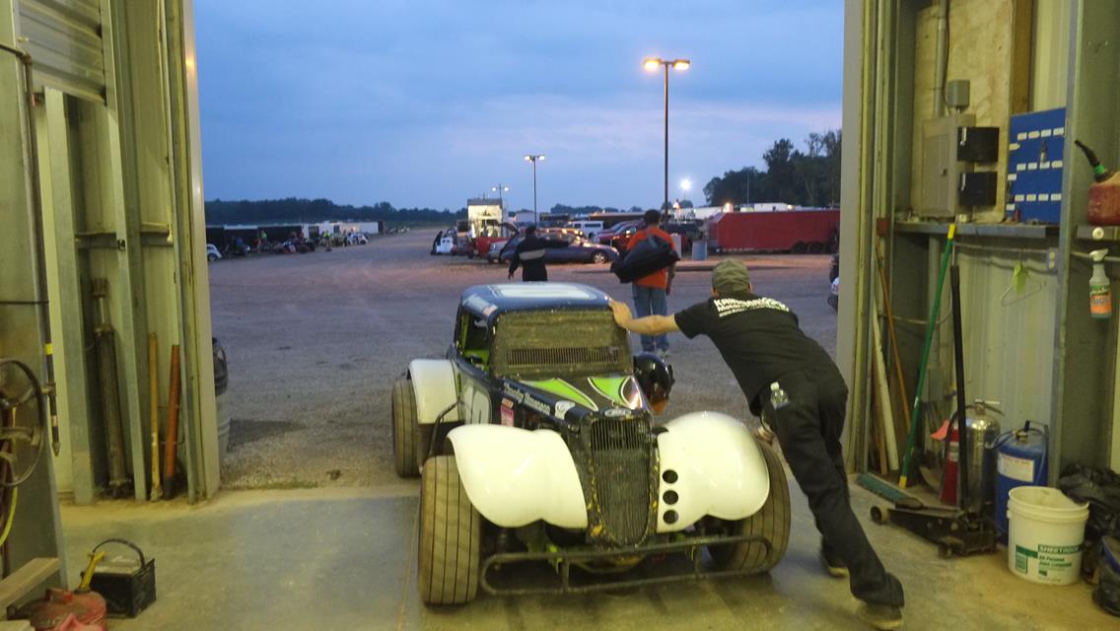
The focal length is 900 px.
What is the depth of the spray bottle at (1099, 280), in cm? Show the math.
Edge pixels: (1099, 249), (1101, 319)
True size: about 37.5 cm
Size in the image = sqrt((1101 - 1099)^2 + (319 - 249)^2) = 70 px
Distance from the camera = focal length * true size / size in the image = 900 * 37.5 / 70 = 482.1 cm
